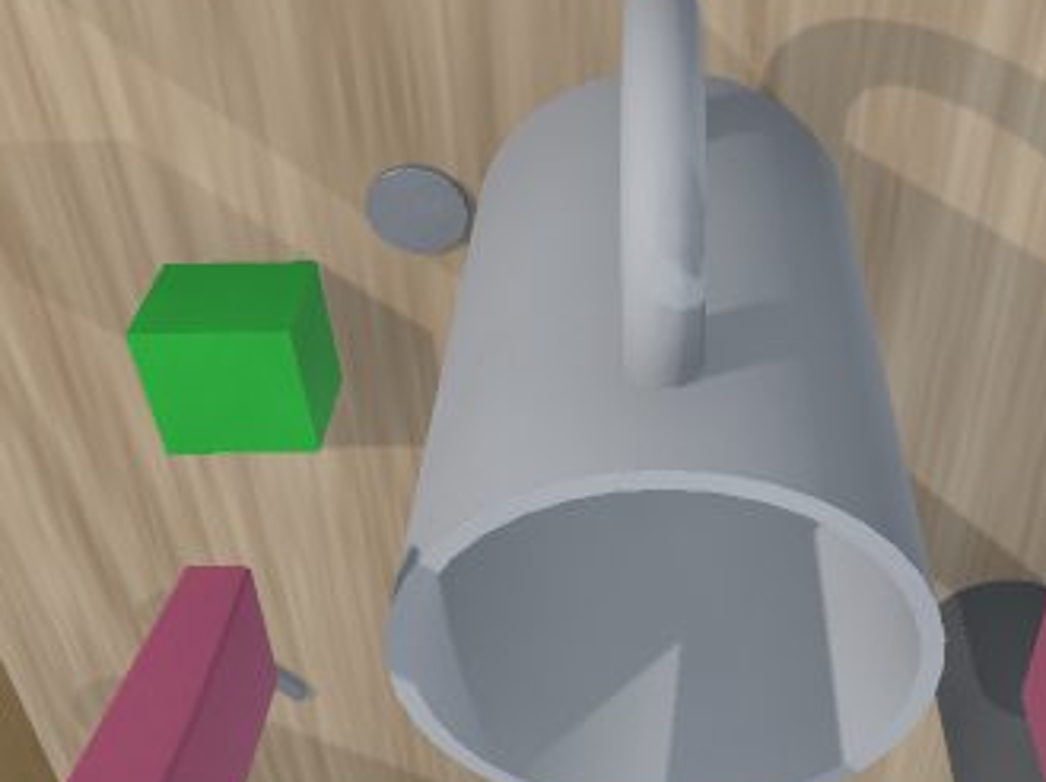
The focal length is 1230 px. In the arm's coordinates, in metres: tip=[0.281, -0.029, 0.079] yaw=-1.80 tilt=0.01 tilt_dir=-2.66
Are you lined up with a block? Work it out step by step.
Block: at (236, 357)
Where the gripper would land: (652, 152)
Error right in the image ≈ -0.075 m
Error up in the image ≈ -0.034 m
Image right, in the arm's axes = (cos(yaw), sin(yaw)) = (cos(-1.80), sin(-1.80)) = (-0.227, -0.974)
Image up, in the arm's axes = (-sin(yaw), cos(yaw)) = (0.974, -0.227)
Move = error right · image right + error up · image up = -0.075 · (-0.227, -0.974) + (-0.034) · (0.974, -0.227) = (-0.016, 0.081) m
Target = tip + move = (0.281, -0.029) + (-0.016, 0.081) = (0.265, 0.052) m
Distance to move = √((-0.016)² + 0.081²) = 0.083 m
Lined up (within 0.02 m)? 0.083 ≥ 0.02, so no
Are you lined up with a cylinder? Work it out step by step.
Cylinder: at (1003, 764)
Where the gripper would land: (652, 152)
Error right in the image ≈ 0.075 m
Error up in the image ≈ -0.123 m
Image right, in the arm's axes = (cos(yaw), sin(yaw)) = (cos(-1.80), sin(-1.80)) = (-0.227, -0.974)
Image up, in the arm's axes = (-sin(yaw), cos(yaw)) = (0.974, -0.227)
Move = error right · image right + error up · image up = 0.075 · (-0.227, -0.974) + (-0.123) · (0.974, -0.227) = (-0.137, -0.045) m
Target = tip + move = (0.281, -0.029) + (-0.137, -0.045) = (0.144, -0.074) m
Distance to move = √((-0.137)² + (-0.045)²) = 0.144 m
Lined up (within 0.02 m)? 0.144 ≥ 0.02, so no
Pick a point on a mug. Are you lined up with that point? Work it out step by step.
Mug: at (662, 589)
Where the gripper would land: (652, 152)
Error right in the image ≈ 0.003 m
Error up in the image ≈ -0.053 m
Image right, in the arm's axes = (cos(yaw), sin(yaw)) = (cos(-1.80), sin(-1.80)) = (-0.227, -0.974)
Image up, in the arm's axes = (-sin(yaw), cos(yaw)) = (0.974, -0.227)
Move = error right · image right + error up · image up = 0.003 · (-0.227, -0.974) + (-0.053) · (0.974, -0.227) = (-0.052, 0.009) m
Target = tip + move = (0.281, -0.029) + (-0.052, 0.009) = (0.229, -0.020) m
Distance to move = √((-0.052)² + 0.009²) = 0.053 m
Lined up (within 0.02 m)? 0.053 ≥ 0.02, so no
